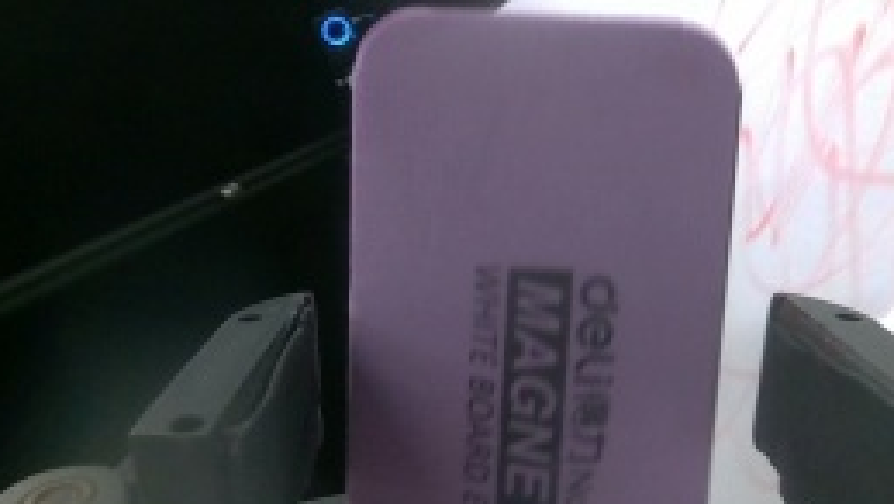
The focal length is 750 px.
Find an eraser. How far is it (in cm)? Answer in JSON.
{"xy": [547, 126], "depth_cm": 9.0}
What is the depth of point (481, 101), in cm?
9.0
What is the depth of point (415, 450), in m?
0.091
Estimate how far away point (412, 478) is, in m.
0.091
